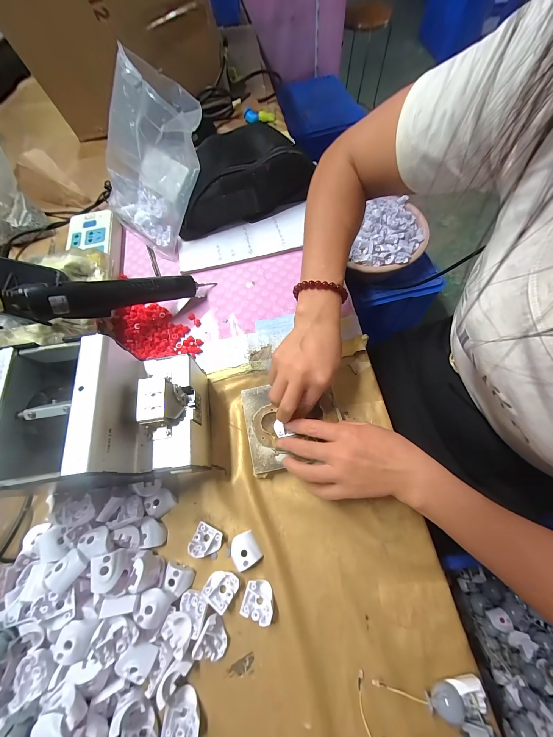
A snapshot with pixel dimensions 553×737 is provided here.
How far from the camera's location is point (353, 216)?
0.30 metres

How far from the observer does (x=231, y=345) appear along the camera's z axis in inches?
15.90

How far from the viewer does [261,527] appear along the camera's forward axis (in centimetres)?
30.7

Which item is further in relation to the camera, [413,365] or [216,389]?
[413,365]

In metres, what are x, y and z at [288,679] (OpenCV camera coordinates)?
(0.011, 0.301, 0.260)

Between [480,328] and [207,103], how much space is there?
2.790 ft

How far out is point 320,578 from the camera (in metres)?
0.29

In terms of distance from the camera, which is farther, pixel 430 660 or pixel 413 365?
pixel 413 365

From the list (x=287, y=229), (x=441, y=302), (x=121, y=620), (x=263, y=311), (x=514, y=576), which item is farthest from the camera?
(x=441, y=302)

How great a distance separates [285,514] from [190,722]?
0.629 feet

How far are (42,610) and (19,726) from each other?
0.08m

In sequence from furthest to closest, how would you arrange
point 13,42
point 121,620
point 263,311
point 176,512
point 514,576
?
point 13,42 → point 263,311 → point 176,512 → point 121,620 → point 514,576

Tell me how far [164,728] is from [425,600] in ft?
0.90

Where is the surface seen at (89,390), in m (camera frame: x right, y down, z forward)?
(-0.162, 0.019, 0.233)

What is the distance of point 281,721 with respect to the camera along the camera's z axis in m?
0.25

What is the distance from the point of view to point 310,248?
0.993ft

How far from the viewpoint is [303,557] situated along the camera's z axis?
0.30 m

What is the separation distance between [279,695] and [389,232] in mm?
981

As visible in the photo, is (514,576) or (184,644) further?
(184,644)

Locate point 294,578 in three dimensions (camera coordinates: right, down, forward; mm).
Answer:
(19, 228, 291)

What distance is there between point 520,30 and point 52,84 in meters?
0.94

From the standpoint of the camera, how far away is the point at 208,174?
434mm

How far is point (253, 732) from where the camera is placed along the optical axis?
0.25 m
